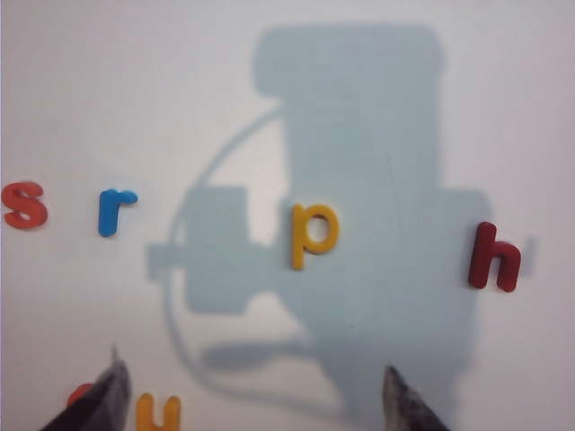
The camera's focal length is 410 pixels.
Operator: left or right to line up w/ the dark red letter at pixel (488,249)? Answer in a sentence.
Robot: Relative to the gripper, the dark red letter at pixel (488,249) is on the right.
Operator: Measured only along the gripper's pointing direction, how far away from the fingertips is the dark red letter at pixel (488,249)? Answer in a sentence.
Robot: The fingertips would draw even with the dark red letter at pixel (488,249) after a forward move of 9.6 centimeters.
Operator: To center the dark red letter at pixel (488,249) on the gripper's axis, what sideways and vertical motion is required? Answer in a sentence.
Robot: The in-plane displacement from the gripper axis to the dark red letter at pixel (488,249) amounts to 9.9 centimeters right and 3.3 centimeters down.
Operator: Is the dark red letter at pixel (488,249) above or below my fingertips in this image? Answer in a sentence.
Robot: The dark red letter at pixel (488,249) appears above the fingertips in the image.
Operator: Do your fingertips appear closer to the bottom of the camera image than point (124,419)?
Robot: No.
